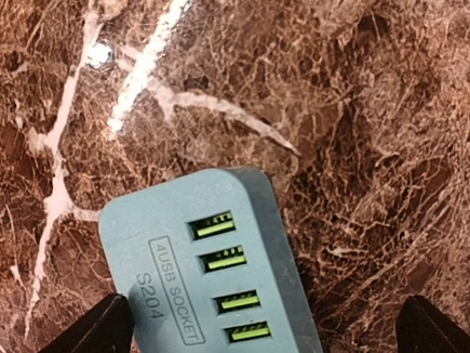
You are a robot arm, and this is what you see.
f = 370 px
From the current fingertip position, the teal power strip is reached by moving 1.7 cm to the left, 1.9 cm up and 0.7 cm forward.
